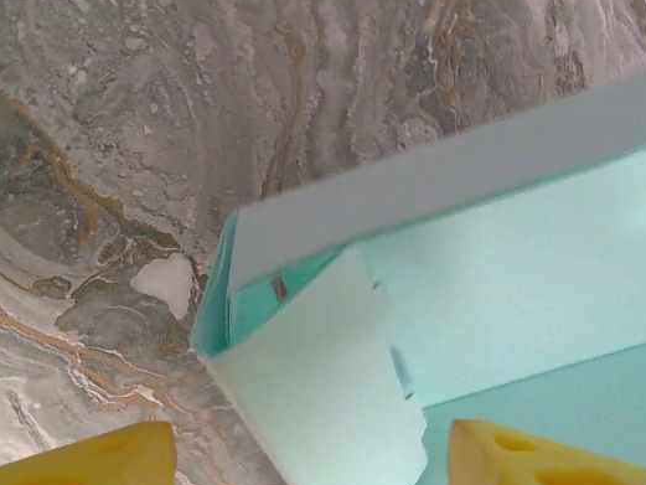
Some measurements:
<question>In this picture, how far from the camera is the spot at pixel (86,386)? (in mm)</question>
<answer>143 millimetres</answer>
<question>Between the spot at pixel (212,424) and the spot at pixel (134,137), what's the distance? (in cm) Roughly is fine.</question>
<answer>10 centimetres</answer>
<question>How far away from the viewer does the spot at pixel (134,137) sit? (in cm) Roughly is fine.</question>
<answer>14 centimetres</answer>
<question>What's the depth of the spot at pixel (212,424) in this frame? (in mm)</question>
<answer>170 millimetres</answer>
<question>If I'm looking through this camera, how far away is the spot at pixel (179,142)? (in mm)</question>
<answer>152 millimetres</answer>
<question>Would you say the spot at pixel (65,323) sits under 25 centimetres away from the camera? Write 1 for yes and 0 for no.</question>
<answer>1</answer>
